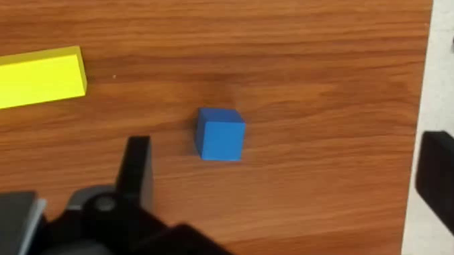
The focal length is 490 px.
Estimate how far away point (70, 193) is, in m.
0.373
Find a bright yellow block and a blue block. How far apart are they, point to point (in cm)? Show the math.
Bright yellow block: pixel (34, 77), depth ~ 31.1 cm
Blue block: pixel (219, 135), depth ~ 33.9 cm
Offset in the image plane ~ 12.4 cm
Depth offset = 33.9 - 31.1 = 2.8 cm
Total distance = sqrt(offset in the image plane**2 + depth offset**2) = sqrt(12.4**2 + 2.8**2) = 12.7 cm
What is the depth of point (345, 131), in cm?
39.0
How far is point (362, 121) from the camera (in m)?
0.389
